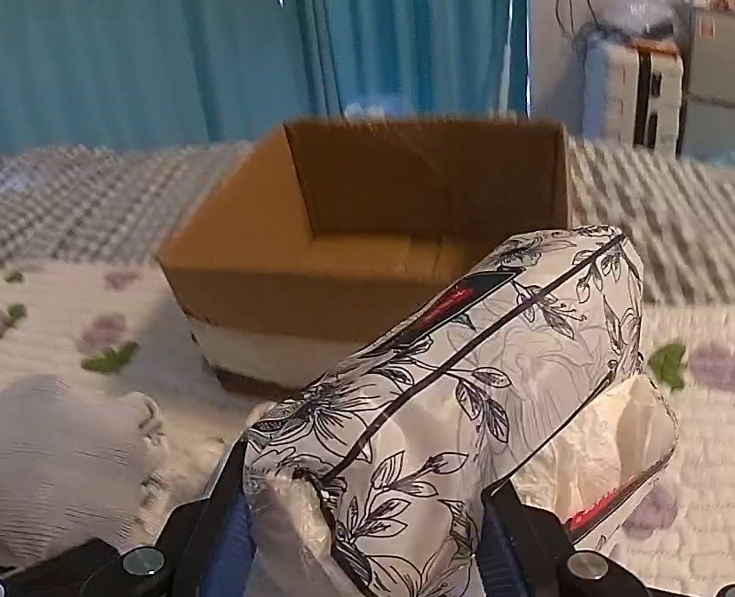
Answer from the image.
the surface at column 265, row 255 or the surface at column 531, row 394 nearer camera ... surface at column 531, row 394
the surface at column 697, row 41 depth (cm) ... 132.0
the surface at column 708, row 180 depth value (cm) ... 51.8
the surface at column 284, row 88 depth estimate (cm) ... 200.6
the surface at column 685, row 130 depth value (cm) ... 147.6
